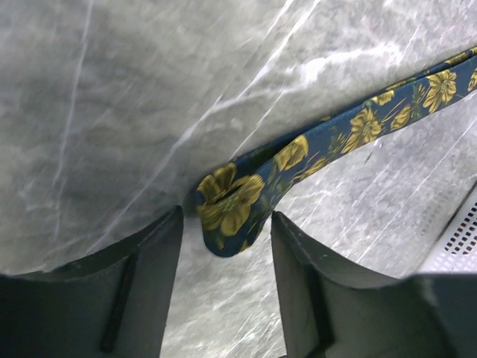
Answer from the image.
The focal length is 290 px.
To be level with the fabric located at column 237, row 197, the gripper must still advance 0.005 m.
